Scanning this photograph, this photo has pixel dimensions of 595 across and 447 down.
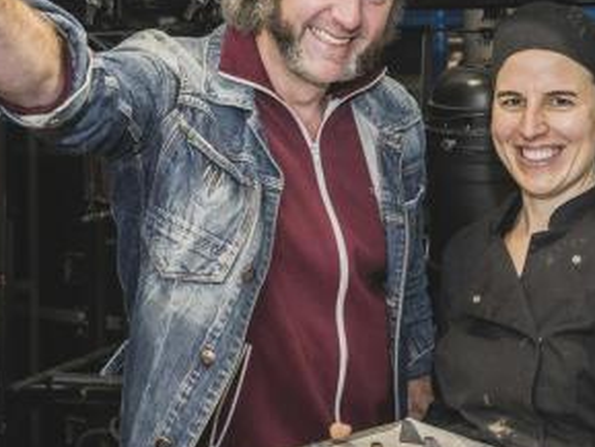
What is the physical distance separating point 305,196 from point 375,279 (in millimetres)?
193

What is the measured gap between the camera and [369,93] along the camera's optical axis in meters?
2.19

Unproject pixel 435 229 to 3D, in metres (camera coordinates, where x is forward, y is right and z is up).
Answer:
(2.57, 0.26, -0.01)

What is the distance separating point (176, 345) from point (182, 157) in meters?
0.26

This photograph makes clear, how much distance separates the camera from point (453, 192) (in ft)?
8.22

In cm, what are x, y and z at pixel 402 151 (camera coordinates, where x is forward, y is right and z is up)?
(225, 17, 12)

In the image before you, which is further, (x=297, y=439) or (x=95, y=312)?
(x=95, y=312)

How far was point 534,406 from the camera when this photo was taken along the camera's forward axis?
2.06 m

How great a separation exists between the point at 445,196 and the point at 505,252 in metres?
0.34

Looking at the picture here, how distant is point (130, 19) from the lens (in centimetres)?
287

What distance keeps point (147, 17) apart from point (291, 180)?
105cm

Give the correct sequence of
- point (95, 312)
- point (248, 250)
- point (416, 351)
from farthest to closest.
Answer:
point (95, 312) > point (416, 351) > point (248, 250)

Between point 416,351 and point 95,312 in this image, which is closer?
point 416,351

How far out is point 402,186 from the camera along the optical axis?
222 centimetres

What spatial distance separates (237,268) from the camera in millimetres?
1918

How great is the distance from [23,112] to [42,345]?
13.5ft

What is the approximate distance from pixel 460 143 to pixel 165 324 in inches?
31.3

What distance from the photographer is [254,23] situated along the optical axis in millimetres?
2019

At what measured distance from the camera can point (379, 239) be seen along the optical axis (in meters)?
2.11

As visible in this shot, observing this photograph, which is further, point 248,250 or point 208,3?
point 208,3

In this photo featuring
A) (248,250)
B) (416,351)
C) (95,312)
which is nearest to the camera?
(248,250)

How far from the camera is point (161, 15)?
2.95 meters

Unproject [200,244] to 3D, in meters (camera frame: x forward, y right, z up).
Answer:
(1.93, -0.14, -0.03)
